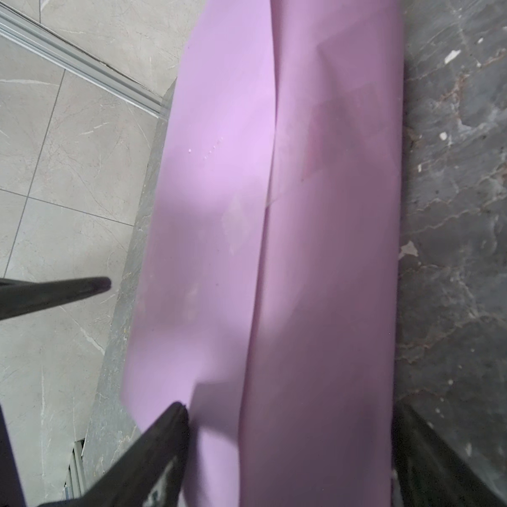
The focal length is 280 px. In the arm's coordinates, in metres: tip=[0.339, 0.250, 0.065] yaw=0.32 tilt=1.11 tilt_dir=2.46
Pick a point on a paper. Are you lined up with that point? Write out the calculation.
Paper: at (263, 333)
Where the gripper would land if lowered straight down: (289, 416)
Gap right in the image ≈ 0.014 m, ignoring height (the point only appears left of the landing spot because of the viewpoint)
Gap up in the image ≈ 0.022 m
Image right, in the arm's axes = (cos(yaw), sin(yaw)) = (cos(0.32), sin(0.32)) = (0.949, 0.315)
Image up, in the arm's axes = (-sin(yaw), cos(yaw)) = (-0.315, 0.949)
Move = gap right × image right + gap up × image up = 0.014 × (0.949, 0.315) + 0.022 × (-0.315, 0.949) = (0.006, 0.025) m
Target = tip + move = (0.339, 0.250) + (0.006, 0.025) = (0.345, 0.275) m
Length of the move = √(0.006² + 0.025²) = 0.026 m
Lined up (within 0.02 m)? 0.026 ≥ 0.02, so no
